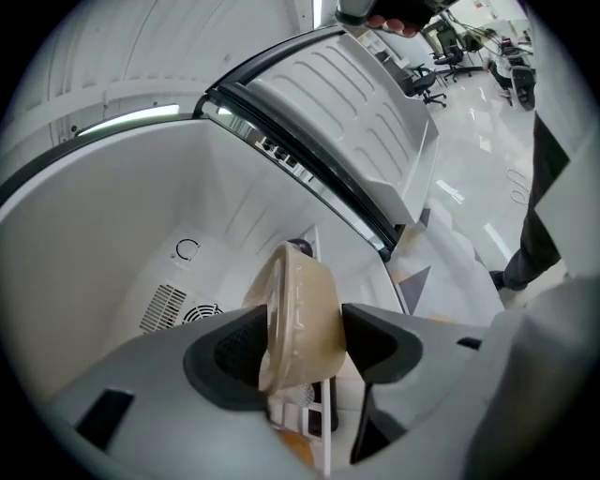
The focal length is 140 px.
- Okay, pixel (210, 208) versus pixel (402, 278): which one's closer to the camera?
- pixel (210, 208)
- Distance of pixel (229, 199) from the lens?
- approximately 22.6 centimeters
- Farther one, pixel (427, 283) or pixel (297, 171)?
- pixel (427, 283)
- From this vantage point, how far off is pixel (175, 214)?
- approximately 20.9 centimeters
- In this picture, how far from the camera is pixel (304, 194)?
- approximately 22.3 centimeters
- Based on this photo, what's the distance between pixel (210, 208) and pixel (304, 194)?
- approximately 17.8 centimeters
